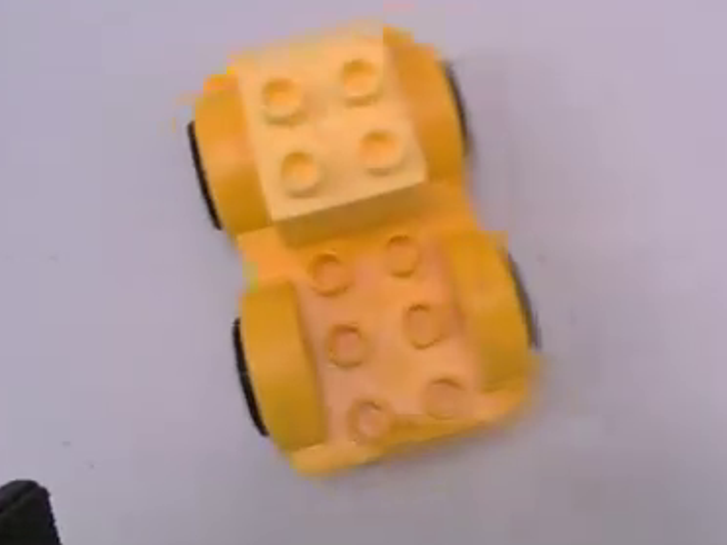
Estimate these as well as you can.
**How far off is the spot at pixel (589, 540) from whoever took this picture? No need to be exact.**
7 inches

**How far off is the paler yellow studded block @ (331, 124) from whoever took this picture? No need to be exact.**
6 inches

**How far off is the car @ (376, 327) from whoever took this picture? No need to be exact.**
6 inches

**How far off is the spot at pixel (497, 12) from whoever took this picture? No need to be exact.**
8 inches

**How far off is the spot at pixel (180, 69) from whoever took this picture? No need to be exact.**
8 inches

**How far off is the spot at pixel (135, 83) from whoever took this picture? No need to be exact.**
8 inches

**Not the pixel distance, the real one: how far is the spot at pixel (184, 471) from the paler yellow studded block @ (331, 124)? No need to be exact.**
3 inches

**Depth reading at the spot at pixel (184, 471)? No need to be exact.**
7 inches

